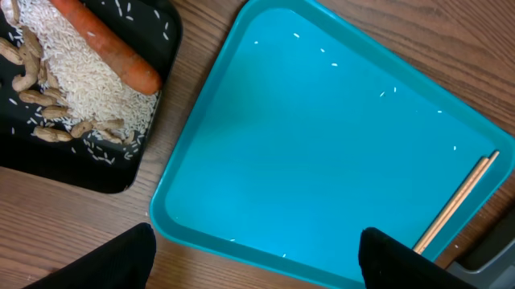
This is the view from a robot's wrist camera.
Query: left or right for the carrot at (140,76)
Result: left
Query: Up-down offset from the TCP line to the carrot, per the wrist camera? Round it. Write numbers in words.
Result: one inch up
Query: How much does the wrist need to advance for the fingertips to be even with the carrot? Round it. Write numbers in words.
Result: six inches
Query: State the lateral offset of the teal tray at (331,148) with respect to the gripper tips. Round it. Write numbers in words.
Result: four inches to the right
